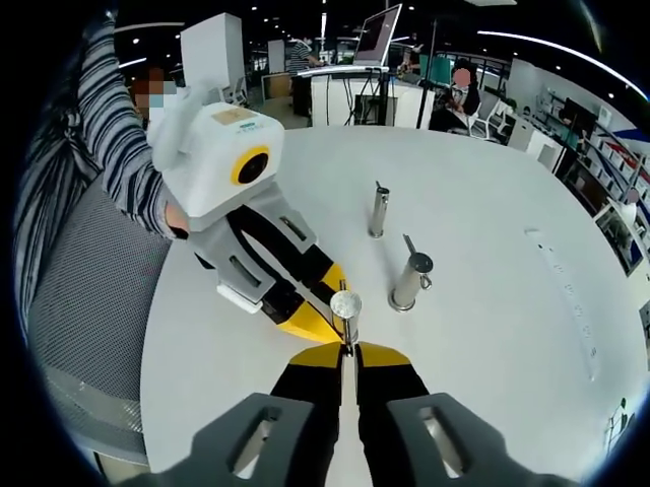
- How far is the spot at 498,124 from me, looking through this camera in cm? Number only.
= 231.7
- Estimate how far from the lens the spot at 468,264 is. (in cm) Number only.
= 22.8
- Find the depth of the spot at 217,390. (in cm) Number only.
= 13.6
